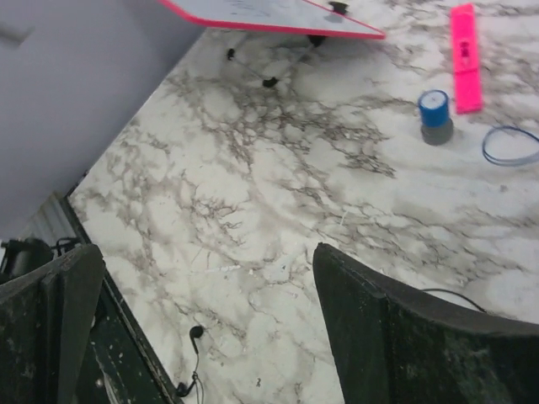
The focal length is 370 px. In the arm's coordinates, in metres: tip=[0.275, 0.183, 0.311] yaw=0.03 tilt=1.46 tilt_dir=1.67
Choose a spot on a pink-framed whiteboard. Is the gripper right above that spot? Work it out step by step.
Pink-framed whiteboard: pixel (315, 23)
Going straight down, the gripper lands at: (367, 360)
Error right in the image ≈ 0.043 m, after correcting for the viewing angle (in raw pixels, the point is left of the landing spot)
Error up in the image ≈ 0.382 m
Image right, in the arm's axes = (cos(yaw), sin(yaw)) = (cos(0.03), sin(0.03)) = (1.000, 0.030)
Image up, in the arm's axes = (-sin(yaw), cos(yaw)) = (-0.030, 1.000)
Move = error right · image right + error up · image up = 0.043 · (1.000, 0.030) + 0.382 · (-0.030, 1.000) = (0.032, 0.383) m
New position = tip + move = (0.275, 0.183) + (0.032, 0.383) = (0.307, 0.566) m
Length of the move = √(0.032² + 0.383²) = 0.384 m
Lined up (within 0.02 m)? 0.384 ≥ 0.02, so no
